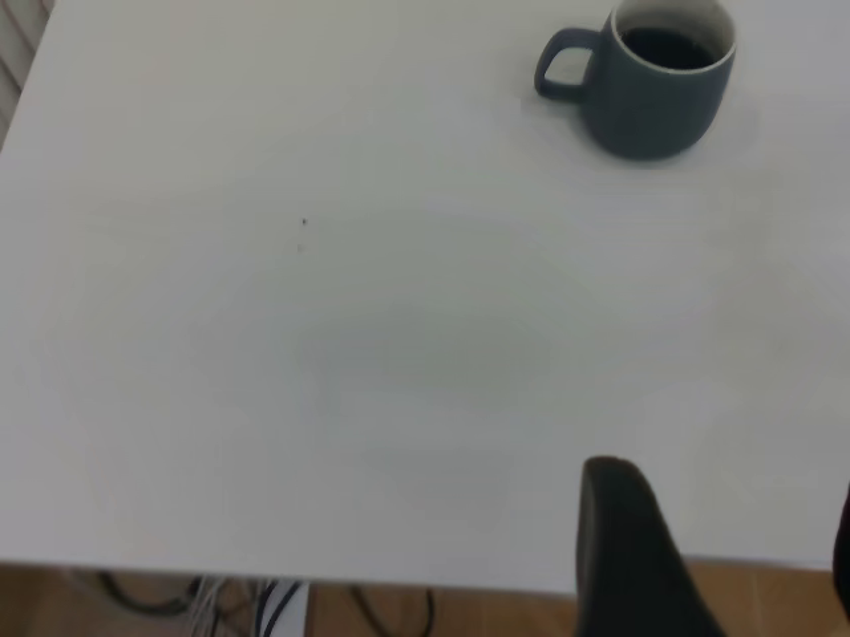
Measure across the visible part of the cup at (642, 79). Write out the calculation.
Actual span ≈ 13.2 cm
Endpoints: (534, 79), (727, 79)
Span in pixels = 727 − 534 = 193 px
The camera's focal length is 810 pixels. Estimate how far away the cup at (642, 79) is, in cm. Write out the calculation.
Depth = focal length × actual span ÷ span in pixels = 810 × 13.2 ÷ 193 = 55.4 cm
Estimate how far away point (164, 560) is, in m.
0.455
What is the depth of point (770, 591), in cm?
162.5
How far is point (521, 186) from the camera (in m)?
0.562
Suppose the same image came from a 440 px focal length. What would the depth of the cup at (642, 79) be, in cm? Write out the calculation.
Depth = focal length × actual span ÷ span in pixels = 440 × 13.2 ÷ 193 = 30.1 cm
